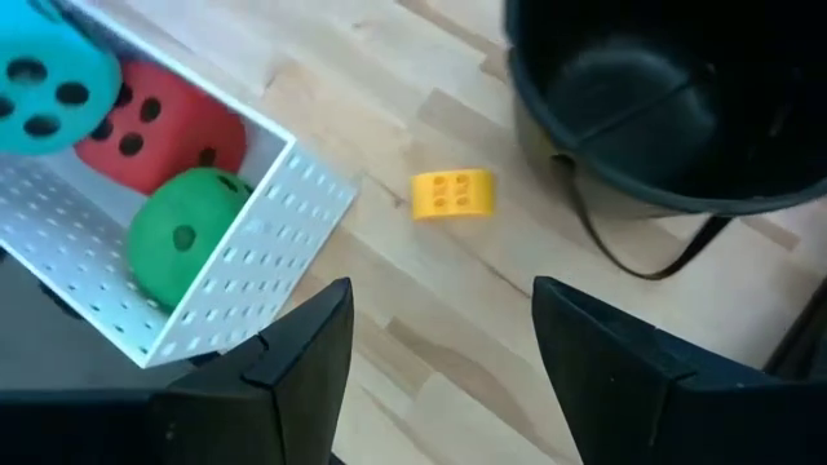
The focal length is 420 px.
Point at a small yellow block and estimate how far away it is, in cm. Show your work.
Pixel: (452, 193)
Opposite edges: (413, 196), (494, 191)
Size in pixels = sqrt((494 - 413)^2 + (196 - 191)^2) = 81 px
Physical size ≈ 6.0 cm
Distance = focal length * physical size / size in pixels = 420 * 6.0 / 81 = 31.1 cm
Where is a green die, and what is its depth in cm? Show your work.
Pixel: (182, 221)
Opposite edges: (140, 284), (217, 169)
Size in pixels = sqrt((217 - 140)^2 + (284 - 169)^2) = 138 px
Physical size ≈ 8.8 cm
Distance = focal length * physical size / size in pixels = 420 * 8.8 / 138 = 26.8 cm
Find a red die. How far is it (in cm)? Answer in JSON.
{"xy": [171, 131], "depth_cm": 27.4}
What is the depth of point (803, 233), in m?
0.279
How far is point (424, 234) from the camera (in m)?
0.324
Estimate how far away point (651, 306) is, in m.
0.290
